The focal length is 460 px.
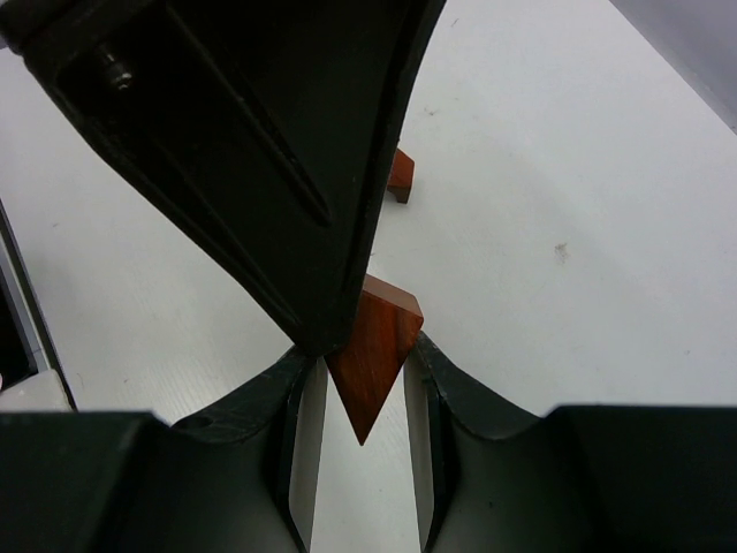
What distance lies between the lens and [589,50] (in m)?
0.52

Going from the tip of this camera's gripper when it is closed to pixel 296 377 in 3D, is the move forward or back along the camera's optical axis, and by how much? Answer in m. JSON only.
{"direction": "back", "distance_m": 0.051}

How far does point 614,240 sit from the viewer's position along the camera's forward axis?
43.6cm

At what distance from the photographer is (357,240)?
0.10m

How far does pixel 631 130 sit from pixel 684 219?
0.359 ft

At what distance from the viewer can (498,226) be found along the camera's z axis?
0.43 meters

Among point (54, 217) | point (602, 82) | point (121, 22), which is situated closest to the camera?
point (121, 22)

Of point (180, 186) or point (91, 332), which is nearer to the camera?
point (180, 186)

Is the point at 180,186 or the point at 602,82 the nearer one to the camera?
the point at 180,186

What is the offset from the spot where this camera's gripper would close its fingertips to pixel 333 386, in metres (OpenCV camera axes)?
(-0.026, 0.072, 0.230)

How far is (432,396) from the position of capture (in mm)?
86

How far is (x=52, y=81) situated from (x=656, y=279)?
0.48 m

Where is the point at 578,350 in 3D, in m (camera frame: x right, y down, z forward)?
(0.189, 0.067, 0.399)

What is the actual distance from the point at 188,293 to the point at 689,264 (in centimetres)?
47.0

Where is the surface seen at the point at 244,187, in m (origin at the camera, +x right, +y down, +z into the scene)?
(-0.024, -0.017, 0.090)

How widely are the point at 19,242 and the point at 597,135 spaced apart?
1.892ft

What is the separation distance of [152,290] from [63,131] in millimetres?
200

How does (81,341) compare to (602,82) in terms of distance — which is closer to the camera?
(81,341)

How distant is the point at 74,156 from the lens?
0.44 meters

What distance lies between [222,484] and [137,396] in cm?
36.6

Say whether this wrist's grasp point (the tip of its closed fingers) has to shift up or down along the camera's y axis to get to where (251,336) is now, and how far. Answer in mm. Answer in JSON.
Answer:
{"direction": "down", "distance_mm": 33}

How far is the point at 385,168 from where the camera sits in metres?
0.10

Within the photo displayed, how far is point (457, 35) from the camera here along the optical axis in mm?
512

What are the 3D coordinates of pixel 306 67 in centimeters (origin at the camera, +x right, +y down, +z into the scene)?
(-1.1, -3.8, 8.2)

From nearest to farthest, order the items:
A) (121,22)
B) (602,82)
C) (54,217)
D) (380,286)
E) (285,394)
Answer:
(121,22) → (285,394) → (380,286) → (54,217) → (602,82)

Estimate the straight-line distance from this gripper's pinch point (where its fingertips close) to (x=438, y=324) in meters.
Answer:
0.26

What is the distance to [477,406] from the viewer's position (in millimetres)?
81
